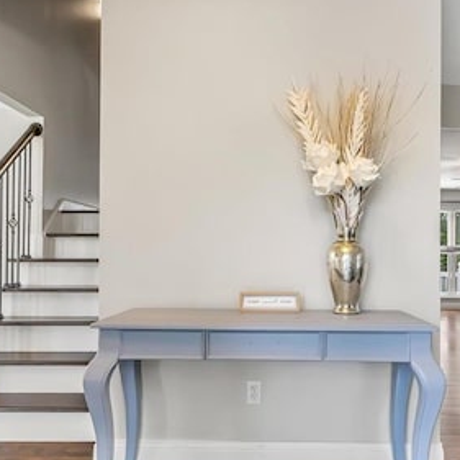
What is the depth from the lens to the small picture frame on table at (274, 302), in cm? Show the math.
Edges: (239, 302), (301, 302)
Physical size parallel to the image plane: about 29.1 cm
Size in pixels = 301 - 239 = 62 px
Focal length: about 550 px
Depth = focal length * physical size / size in pixels = 550 * 29.1 / 62 = 258.1 cm
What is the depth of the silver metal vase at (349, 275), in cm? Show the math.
Edges: (346, 235), (346, 314)
Physical size parallel to the image plane: about 35.4 cm
Size in pixels = 314 - 235 = 79 px
Depth = focal length * physical size / size in pixels = 550 * 35.4 / 79 = 246.5 cm
